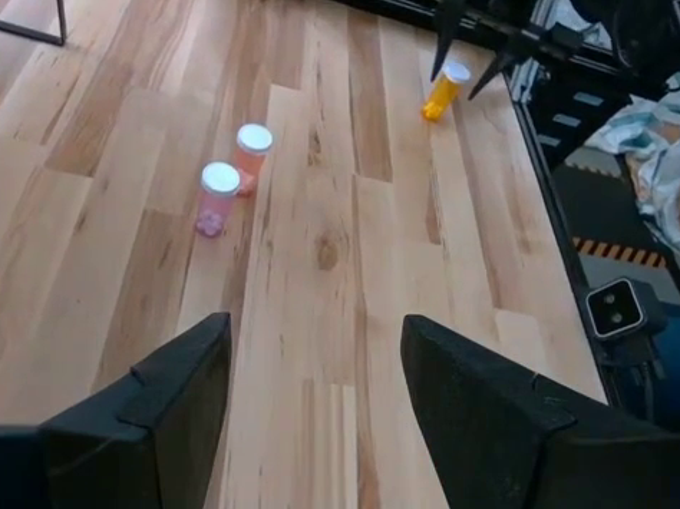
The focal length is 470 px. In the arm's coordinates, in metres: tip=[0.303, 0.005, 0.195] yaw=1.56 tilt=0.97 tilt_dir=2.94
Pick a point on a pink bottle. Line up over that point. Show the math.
Pink bottle: pixel (220, 179)
Spot straight below the gripper: (211, 478)
Error right in the image ≈ -0.017 m
Error up in the image ≈ 0.179 m
Image right, in the arm's axes = (cos(yaw), sin(yaw)) = (cos(1.56), sin(1.56)) = (0.011, 1.000)
Image up, in the arm's axes = (-sin(yaw), cos(yaw)) = (-1.000, 0.011)
Move = error right × image right + error up × image up = -0.017 × (0.011, 1.000) + 0.179 × (-1.000, 0.011) = (-0.179, -0.015) m
Target = tip + move = (0.303, 0.005) + (-0.179, -0.015) = (0.124, -0.010) m
Distance to move = √((-0.179)² + (-0.015)²) = 0.180 m
Lined up before the move (within 0.02 m)? 0.180 ≥ 0.02, so no
